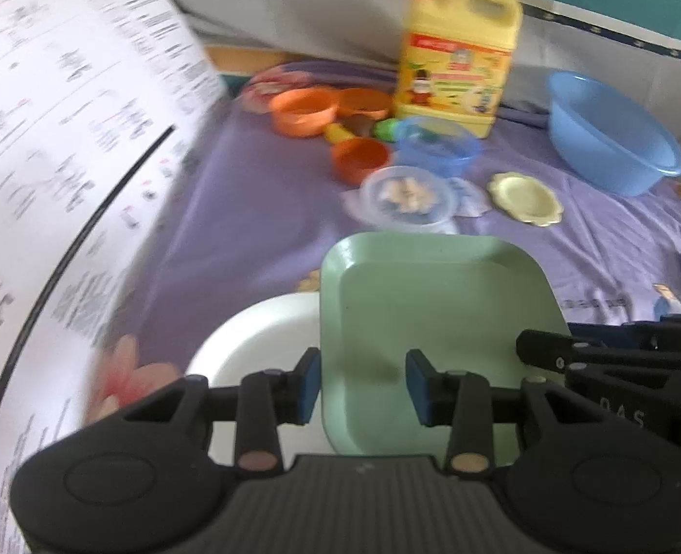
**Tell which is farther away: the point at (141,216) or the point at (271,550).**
point at (141,216)

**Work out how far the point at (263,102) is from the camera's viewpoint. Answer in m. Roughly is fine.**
0.51

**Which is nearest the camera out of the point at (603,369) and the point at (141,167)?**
point at (603,369)

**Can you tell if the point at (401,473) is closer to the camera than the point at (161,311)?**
yes

